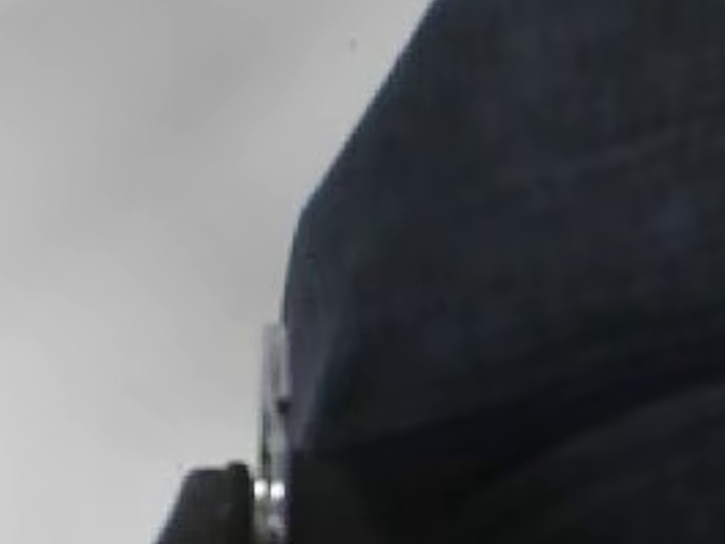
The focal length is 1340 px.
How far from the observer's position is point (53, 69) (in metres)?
0.330

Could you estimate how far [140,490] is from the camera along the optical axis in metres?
0.272

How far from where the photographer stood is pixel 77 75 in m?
0.329

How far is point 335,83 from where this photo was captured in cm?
33.0

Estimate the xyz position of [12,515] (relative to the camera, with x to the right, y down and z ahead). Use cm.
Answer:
(-7.1, 5.0, 26.9)

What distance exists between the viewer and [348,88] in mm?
329

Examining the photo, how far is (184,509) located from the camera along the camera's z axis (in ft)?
0.351

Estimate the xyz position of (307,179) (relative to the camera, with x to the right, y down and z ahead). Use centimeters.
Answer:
(-1.3, -2.2, 31.3)

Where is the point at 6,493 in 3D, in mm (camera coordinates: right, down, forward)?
(-73, 45, 271)

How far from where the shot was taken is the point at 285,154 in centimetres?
31.7

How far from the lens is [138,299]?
0.295m

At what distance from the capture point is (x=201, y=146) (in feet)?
1.042
